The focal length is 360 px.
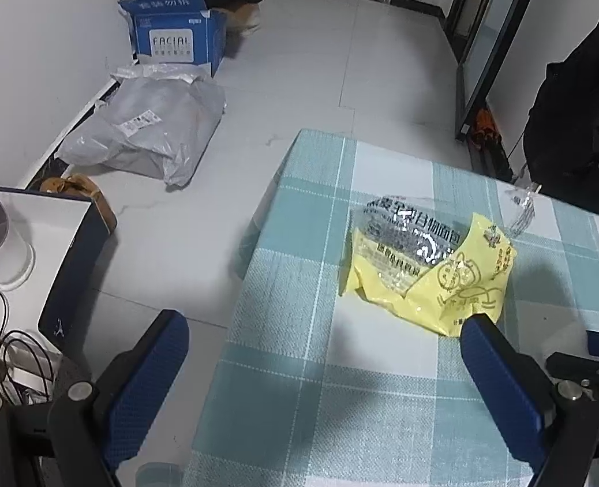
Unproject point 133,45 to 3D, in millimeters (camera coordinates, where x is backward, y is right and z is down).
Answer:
(-930, -549, -625)

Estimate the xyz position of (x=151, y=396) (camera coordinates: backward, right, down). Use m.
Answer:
(-0.082, -0.039, 0.040)

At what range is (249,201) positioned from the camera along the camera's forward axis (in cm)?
79.6

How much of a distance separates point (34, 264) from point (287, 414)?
58.1 cm

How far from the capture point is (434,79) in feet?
4.087

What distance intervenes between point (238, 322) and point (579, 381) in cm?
21.1

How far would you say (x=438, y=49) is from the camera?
1.450 metres

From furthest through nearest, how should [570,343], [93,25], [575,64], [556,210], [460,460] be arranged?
1. [93,25]
2. [575,64]
3. [556,210]
4. [570,343]
5. [460,460]

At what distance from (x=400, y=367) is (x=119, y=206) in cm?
73.6

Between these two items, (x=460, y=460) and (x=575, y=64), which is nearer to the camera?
(x=460, y=460)

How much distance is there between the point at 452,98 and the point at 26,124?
137.1 cm

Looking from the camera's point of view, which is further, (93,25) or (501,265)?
(93,25)

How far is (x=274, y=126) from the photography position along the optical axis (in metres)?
0.956

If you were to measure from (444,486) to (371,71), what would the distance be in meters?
1.327

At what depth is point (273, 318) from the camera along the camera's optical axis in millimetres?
214

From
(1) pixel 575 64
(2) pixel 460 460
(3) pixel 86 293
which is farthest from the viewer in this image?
(3) pixel 86 293

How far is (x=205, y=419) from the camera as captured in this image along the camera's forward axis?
0.576ft

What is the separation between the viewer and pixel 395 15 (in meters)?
1.663

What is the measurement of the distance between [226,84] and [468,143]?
2.625ft

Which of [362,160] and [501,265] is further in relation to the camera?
[362,160]

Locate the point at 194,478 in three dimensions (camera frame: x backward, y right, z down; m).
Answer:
(-0.155, -0.058, 0.127)

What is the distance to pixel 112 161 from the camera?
0.740m

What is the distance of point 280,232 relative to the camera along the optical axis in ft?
0.816
